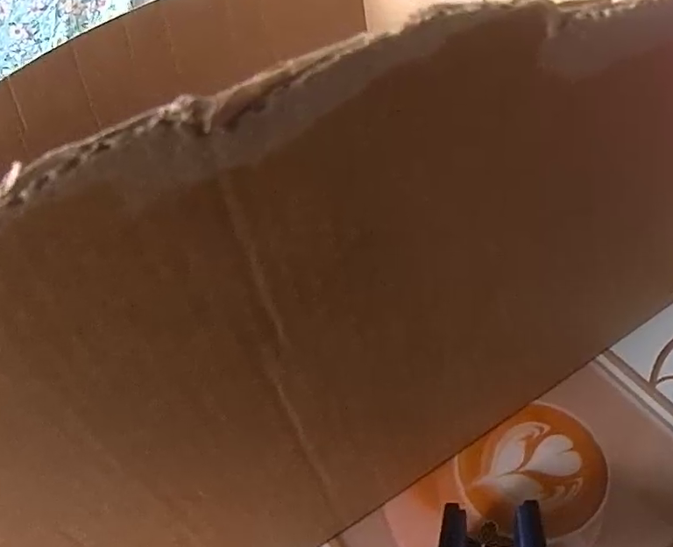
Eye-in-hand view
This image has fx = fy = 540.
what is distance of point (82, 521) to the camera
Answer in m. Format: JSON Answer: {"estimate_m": 0.079}
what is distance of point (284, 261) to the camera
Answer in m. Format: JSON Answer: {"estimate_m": 0.076}
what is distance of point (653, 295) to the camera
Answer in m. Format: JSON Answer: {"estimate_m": 0.146}
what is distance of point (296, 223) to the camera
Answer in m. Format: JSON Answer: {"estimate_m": 0.074}
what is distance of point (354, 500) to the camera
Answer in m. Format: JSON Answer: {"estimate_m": 0.118}
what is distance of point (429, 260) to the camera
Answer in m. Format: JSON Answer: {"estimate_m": 0.091}
